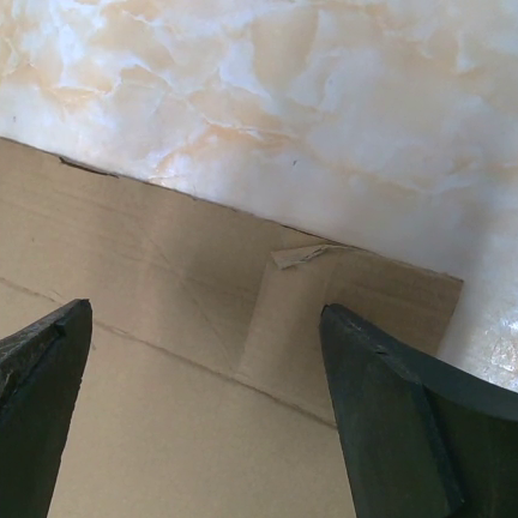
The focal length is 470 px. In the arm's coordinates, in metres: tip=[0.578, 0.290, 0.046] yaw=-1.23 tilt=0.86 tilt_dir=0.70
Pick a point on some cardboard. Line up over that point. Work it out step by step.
Cardboard: pixel (205, 435)
Going straight down, the gripper lands at: (223, 305)
Gap right in the image ~ -0.008 m
Gap up in the image ~ -0.052 m
Image right, in the arm's axes = (cos(yaw), sin(yaw)) = (cos(-1.23), sin(-1.23)) = (0.334, -0.942)
Image up, in the arm's axes = (-sin(yaw), cos(yaw)) = (0.942, 0.334)
Move = gap right * image right + gap up * image up = -0.008 * (0.334, -0.942) + (-0.052) * (0.942, 0.334) = (-0.052, -0.010) m
New position = tip + move = (0.578, 0.290) + (-0.052, -0.010) = (0.526, 0.280) m
Length of the move = sqrt((-0.052)**2 + (-0.010)**2) = 0.053 m
Already lined up (within 0.02 m)? 0.053 >= 0.02, so no
